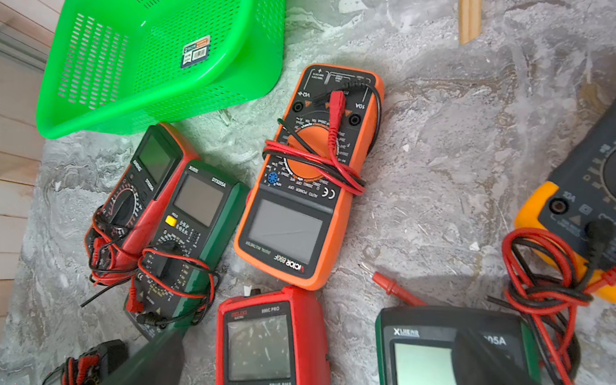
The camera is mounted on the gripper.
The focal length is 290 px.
(1) Estimate the camera's range to point (499, 113). (in inches)
Solution: approx. 8.4 inches
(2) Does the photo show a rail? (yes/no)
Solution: no
(3) Does this frame include the dark green multimeter? (yes/no)
Solution: yes
(4) I want to know how far the red multimeter at pixel (272, 358) is from the camera. (in inches)
Solution: approx. 8.4 inches
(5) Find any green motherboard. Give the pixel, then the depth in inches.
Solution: no green motherboard in this image
